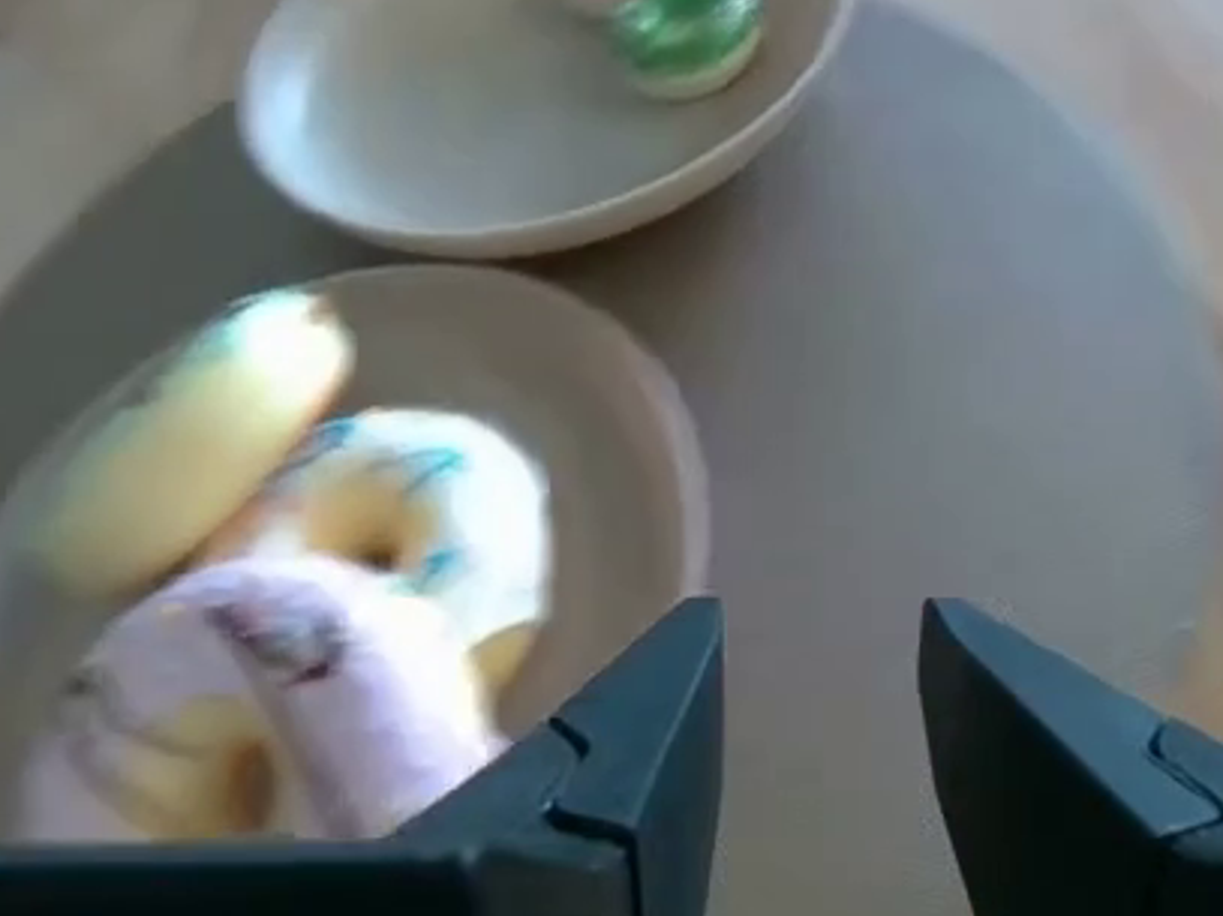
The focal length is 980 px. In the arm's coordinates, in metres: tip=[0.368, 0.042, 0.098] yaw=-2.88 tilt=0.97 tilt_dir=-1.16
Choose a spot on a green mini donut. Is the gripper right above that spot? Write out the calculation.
Green mini donut: pixel (689, 16)
Spot straight below the gripper: (903, 845)
Gap right in the image ≈ -0.042 m
Gap up in the image ≈ 0.243 m
Image right, in the arm's axes = (cos(yaw), sin(yaw)) = (cos(-2.88), sin(-2.88)) = (-0.966, -0.259)
Image up, in the arm's axes = (-sin(yaw), cos(yaw)) = (0.259, -0.966)
Move = gap right × image right + gap up × image up = -0.042 × (-0.966, -0.259) + 0.243 × (0.259, -0.966) = (0.104, -0.224) m
Target = tip + move = (0.368, 0.042) + (0.104, -0.224) = (0.472, -0.182) m
Distance to move = √(0.104² + (-0.224)²) = 0.247 m
Lined up (within 0.02 m)? 0.247 ≥ 0.02, so no
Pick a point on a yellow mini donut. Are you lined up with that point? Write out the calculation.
Yellow mini donut: pixel (175, 461)
Spot straight below the gripper: (903, 845)
Gap right in the image ≈ -0.134 m
Gap up in the image ≈ 0.066 m
Image right, in the arm's axes = (cos(yaw), sin(yaw)) = (cos(-2.88), sin(-2.88)) = (-0.966, -0.259)
Image up, in the arm's axes = (-sin(yaw), cos(yaw)) = (0.259, -0.966)
Move = gap right × image right + gap up × image up = -0.134 × (-0.966, -0.259) + 0.066 × (0.259, -0.966) = (0.147, -0.029) m
Target = tip + move = (0.368, 0.042) + (0.147, -0.029) = (0.515, 0.013) m
Distance to move = √(0.147² + (-0.029)²) = 0.150 m
Lined up (within 0.02 m)? 0.150 ≥ 0.02, so no
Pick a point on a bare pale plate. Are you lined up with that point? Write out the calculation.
Bare pale plate: pixel (449, 124)
Spot straight below the gripper: (903, 845)
Gap right in the image ≈ -0.128 m
Gap up in the image ≈ 0.231 m
Image right, in the arm's axes = (cos(yaw), sin(yaw)) = (cos(-2.88), sin(-2.88)) = (-0.966, -0.259)
Image up, in the arm's axes = (-sin(yaw), cos(yaw)) = (0.259, -0.966)
Move = gap right × image right + gap up × image up = -0.128 × (-0.966, -0.259) + 0.231 × (0.259, -0.966) = (0.183, -0.190) m
Target = tip + move = (0.368, 0.042) + (0.183, -0.190) = (0.551, -0.148) m
Distance to move = √(0.183² + (-0.190)²) = 0.264 m
Lined up (within 0.02 m)? 0.264 ≥ 0.02, so no
